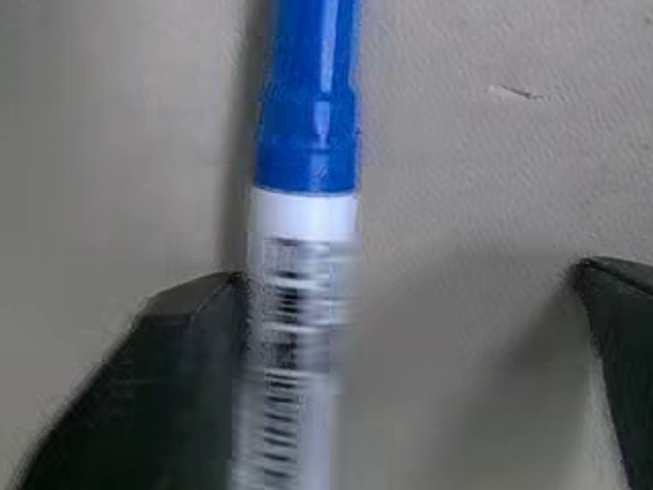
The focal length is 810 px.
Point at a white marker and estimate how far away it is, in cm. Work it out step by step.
Position in the image: (304, 190)
Edge pixels: (248, 269), (351, 277)
Size in the image = √((351 - 248)² + (277 - 269)²) = 103 px
True size ≈ 1.3 cm
Distance from the camera = focal length × true size / size in the image = 810 × 1.3 / 103 = 10.2 cm
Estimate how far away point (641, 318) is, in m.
0.091
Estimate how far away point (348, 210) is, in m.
0.103
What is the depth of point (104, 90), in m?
0.109
